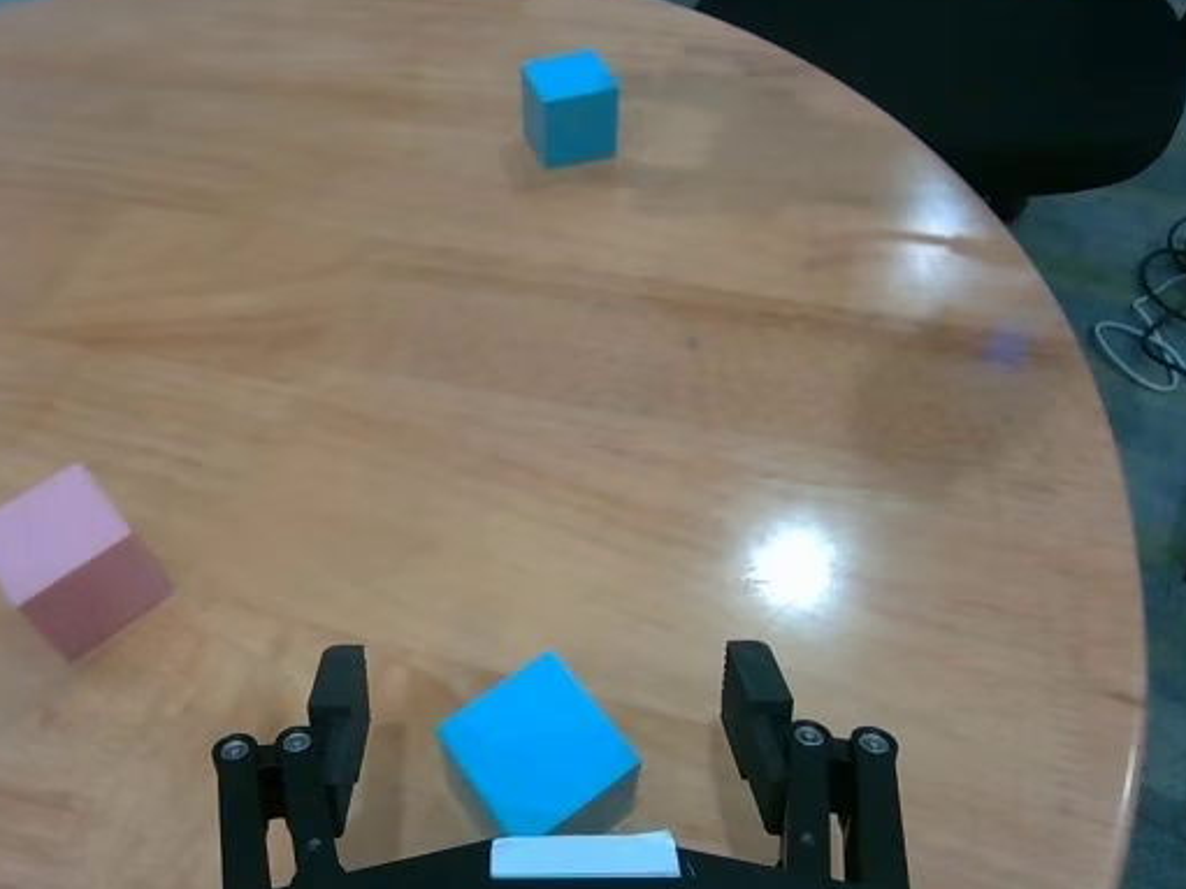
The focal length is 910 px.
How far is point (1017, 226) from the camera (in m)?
1.480
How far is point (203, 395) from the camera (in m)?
0.288
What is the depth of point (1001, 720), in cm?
20.8
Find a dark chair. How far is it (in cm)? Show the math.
Location: (964, 17)
Edges: (697, 1), (1185, 103)
Apparent size = sqrt((1185 - 697)**2 + (103 - 1)**2) = 499 px
Real size ~ 53.0 cm
Distance = focal length * real size / apparent size = 910 * 53.0 / 499 = 96.7 cm
